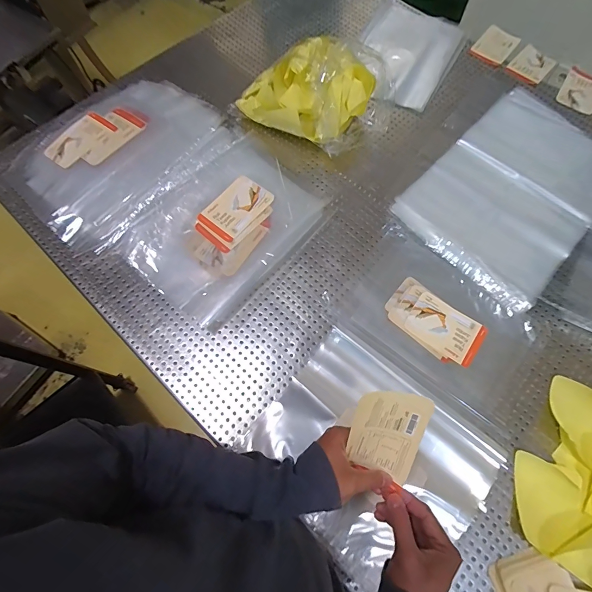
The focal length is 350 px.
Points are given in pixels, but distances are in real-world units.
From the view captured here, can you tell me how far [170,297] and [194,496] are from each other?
34.0 centimetres

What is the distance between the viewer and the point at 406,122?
769mm

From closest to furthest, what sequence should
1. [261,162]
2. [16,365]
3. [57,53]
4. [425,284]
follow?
[425,284], [261,162], [57,53], [16,365]

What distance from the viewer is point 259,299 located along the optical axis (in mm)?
627

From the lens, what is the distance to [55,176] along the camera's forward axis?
2.112 ft

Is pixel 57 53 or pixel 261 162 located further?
pixel 57 53

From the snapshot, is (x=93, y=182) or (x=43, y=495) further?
(x=93, y=182)

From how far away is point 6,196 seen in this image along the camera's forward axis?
68.8 cm

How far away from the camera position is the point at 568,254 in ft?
2.105

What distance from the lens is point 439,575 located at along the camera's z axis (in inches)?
13.34

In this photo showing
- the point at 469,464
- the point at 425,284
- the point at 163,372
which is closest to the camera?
the point at 469,464

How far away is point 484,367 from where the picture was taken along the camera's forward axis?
1.912 feet

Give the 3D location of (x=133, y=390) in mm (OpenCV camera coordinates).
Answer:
(-603, 350, 1331)

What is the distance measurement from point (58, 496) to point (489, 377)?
591 millimetres

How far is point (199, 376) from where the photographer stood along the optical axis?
581mm

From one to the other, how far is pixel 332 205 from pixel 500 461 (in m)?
0.517

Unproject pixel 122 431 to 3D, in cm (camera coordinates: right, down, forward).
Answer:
(-18.0, 14.2, 37.2)

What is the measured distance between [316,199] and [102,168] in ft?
1.316

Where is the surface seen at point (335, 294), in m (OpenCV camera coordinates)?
(0.073, -0.003, 0.633)

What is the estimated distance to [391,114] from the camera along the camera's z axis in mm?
756

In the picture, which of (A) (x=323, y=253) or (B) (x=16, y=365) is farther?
(B) (x=16, y=365)

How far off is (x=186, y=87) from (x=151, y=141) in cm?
28.5

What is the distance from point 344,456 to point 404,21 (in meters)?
1.001
